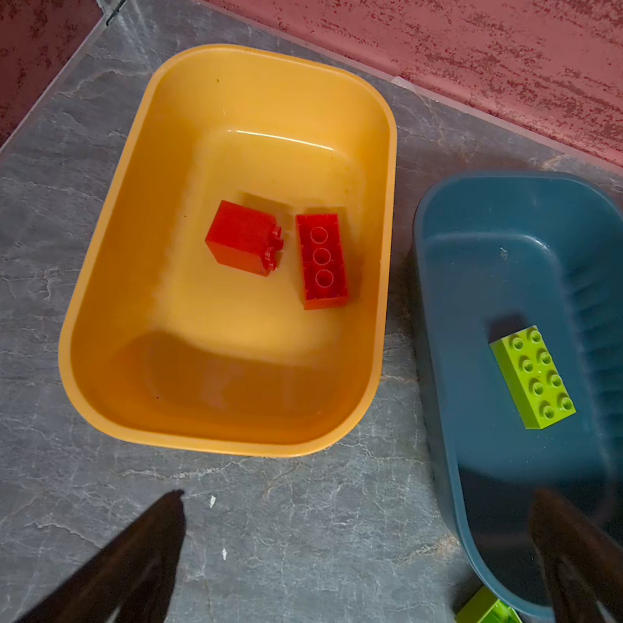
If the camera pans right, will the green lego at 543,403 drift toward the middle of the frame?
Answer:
Yes.
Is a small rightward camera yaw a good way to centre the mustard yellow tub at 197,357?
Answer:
No.
